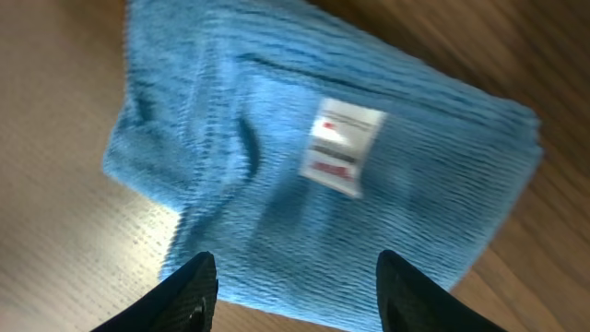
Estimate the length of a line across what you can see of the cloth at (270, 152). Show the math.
True size: about 16.8 cm
Endpoints: (125, 98), (491, 236)
Size in pixels = sqrt((491 - 125)^2 + (236 - 98)^2) = 391 px
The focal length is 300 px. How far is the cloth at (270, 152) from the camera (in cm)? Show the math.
Distance = focal length * true size / size in pixels = 300 * 16.8 / 391 = 12.9 cm
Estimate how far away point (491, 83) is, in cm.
13.5
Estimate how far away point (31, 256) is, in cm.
18.1
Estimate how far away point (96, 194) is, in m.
0.17
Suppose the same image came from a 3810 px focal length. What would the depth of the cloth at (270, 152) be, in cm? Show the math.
Distance = focal length * true size / size in pixels = 3810 * 16.8 / 391 = 163.7 cm
